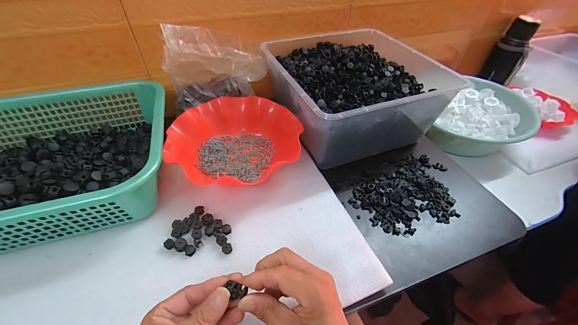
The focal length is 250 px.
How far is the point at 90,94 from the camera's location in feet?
1.559

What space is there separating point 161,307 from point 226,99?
0.375 metres

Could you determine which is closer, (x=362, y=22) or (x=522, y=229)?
(x=522, y=229)

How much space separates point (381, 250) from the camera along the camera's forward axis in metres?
0.366

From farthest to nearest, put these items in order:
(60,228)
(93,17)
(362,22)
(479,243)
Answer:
(362,22)
(93,17)
(479,243)
(60,228)

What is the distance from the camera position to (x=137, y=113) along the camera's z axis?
0.517 meters

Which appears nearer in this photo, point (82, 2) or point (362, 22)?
point (82, 2)

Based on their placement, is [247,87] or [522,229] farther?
[247,87]

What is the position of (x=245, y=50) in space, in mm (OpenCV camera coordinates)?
(-94, -242, 544)

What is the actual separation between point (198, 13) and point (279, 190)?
1.196 feet

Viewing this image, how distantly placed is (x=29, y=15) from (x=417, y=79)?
68.9 cm

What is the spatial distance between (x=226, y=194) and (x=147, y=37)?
1.111 ft

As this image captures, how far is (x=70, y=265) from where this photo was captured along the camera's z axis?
1.068ft

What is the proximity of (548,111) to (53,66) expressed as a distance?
1.221 metres

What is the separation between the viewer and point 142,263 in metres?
0.335

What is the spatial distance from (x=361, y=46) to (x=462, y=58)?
23.06 inches

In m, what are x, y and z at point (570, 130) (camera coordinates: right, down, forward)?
(0.798, -0.091, 0.717)

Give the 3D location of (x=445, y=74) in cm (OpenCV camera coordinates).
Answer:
(29.2, -16.4, 47.1)

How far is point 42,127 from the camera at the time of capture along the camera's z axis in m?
0.476

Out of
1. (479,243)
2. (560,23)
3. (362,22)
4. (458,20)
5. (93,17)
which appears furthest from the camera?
(560,23)

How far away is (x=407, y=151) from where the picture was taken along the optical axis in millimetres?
518

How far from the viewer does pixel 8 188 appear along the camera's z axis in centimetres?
31.7

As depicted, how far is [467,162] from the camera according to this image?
2.136 feet
